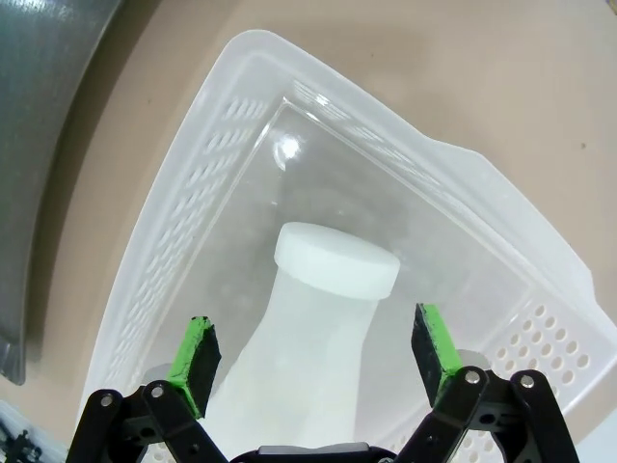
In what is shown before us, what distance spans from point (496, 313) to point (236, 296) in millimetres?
158

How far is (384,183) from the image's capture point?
0.167 m

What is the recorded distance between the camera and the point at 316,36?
0.142 m

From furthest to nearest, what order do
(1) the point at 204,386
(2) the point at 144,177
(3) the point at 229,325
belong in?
(3) the point at 229,325 > (2) the point at 144,177 > (1) the point at 204,386

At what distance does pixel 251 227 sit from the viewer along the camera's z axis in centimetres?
17.7

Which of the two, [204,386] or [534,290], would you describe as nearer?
[204,386]

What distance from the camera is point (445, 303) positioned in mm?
191

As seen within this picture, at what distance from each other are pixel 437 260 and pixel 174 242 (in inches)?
5.23

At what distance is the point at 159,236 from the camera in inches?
4.23

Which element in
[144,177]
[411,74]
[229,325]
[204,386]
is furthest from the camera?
[229,325]

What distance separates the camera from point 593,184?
0.162 m

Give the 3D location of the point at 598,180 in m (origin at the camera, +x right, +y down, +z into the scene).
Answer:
(0.179, -0.037, 0.161)

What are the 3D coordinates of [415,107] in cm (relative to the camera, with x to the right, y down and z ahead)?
(5.1, -6.3, 15.4)

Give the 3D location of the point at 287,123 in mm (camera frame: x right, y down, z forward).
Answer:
(-10, -54, 158)

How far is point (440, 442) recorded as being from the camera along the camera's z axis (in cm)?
7.0

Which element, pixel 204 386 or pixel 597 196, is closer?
pixel 204 386

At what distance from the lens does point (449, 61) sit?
0.471ft

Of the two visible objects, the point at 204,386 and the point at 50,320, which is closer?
the point at 204,386

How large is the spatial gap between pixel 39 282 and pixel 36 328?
51mm

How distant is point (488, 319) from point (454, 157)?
0.149 m

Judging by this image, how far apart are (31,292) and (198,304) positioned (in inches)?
5.49

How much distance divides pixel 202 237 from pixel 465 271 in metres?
0.145

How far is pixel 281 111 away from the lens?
15.5 centimetres
